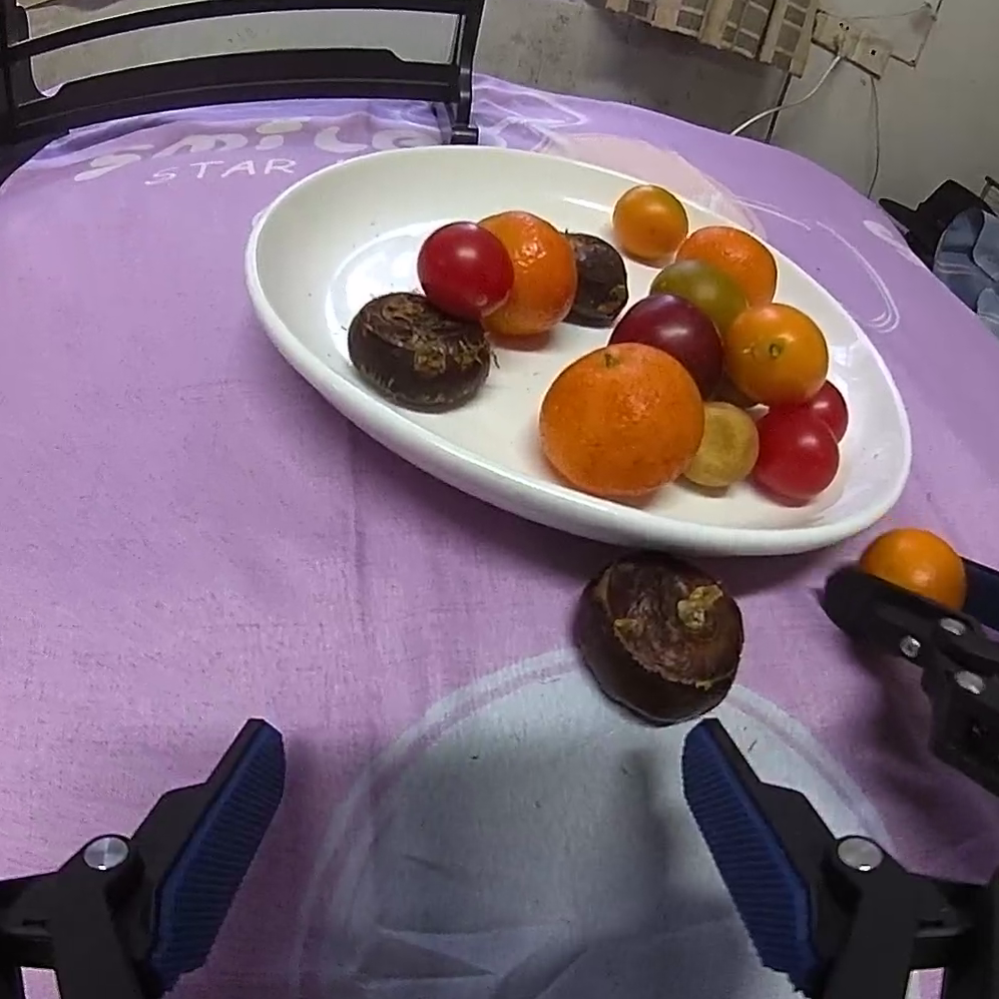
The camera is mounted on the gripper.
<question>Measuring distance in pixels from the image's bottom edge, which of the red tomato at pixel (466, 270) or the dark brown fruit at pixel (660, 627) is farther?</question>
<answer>the red tomato</answer>
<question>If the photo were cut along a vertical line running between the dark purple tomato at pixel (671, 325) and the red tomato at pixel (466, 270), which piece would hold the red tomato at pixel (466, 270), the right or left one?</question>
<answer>left</answer>
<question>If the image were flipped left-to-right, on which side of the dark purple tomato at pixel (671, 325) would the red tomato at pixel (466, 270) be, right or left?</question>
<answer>right</answer>
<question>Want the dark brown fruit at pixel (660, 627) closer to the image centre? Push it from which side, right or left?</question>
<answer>right</answer>
